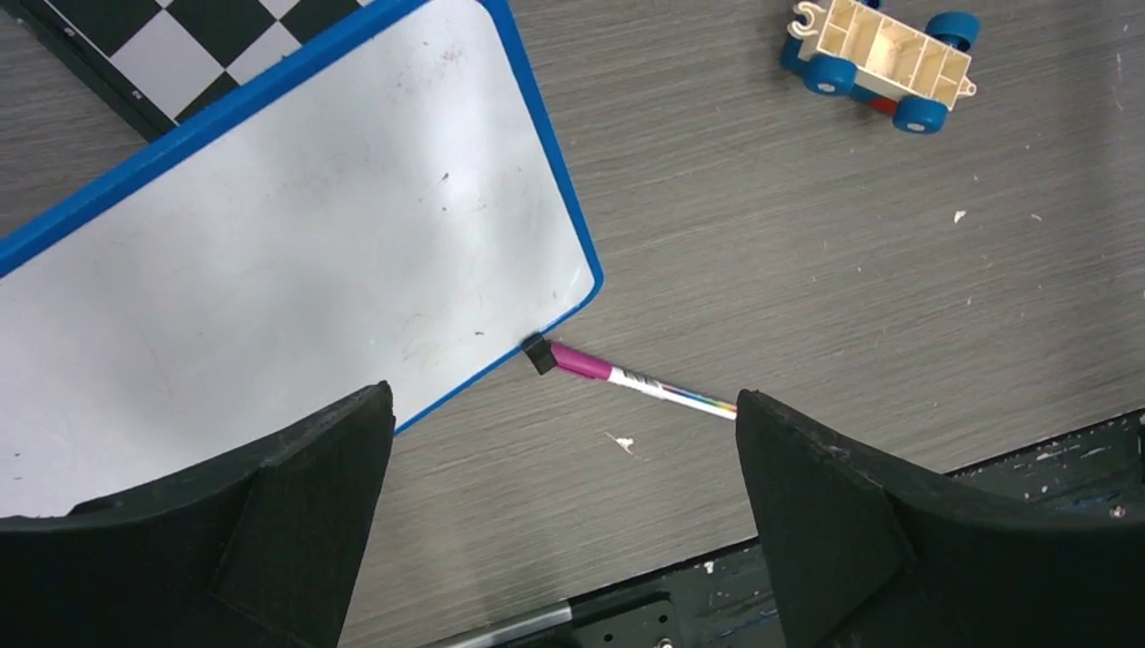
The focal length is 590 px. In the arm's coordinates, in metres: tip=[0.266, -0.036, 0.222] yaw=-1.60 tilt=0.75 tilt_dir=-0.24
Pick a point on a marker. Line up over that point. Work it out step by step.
Marker: at (550, 357)
Spot straight below the gripper: (509, 320)
Offset right in the picture ≈ 0.027 m
Offset up in the picture ≈ -0.026 m
Picture right, in the arm's axes = (cos(yaw), sin(yaw)) = (cos(-1.60), sin(-1.60)) = (-0.029, -1.000)
Picture up, in the arm's axes = (-sin(yaw), cos(yaw)) = (1.000, -0.029)
Move = offset right × picture right + offset up × picture up = 0.027 × (-0.029, -1.000) + (-0.026) × (1.000, -0.029) = (-0.027, -0.026) m
New position = tip + move = (0.266, -0.036) + (-0.027, -0.026) = (0.239, -0.062) m
Length of the move = √((-0.027)² + (-0.026)²) = 0.037 m
Already lined up (within 0.02 m)? 0.037 ≥ 0.02, so no
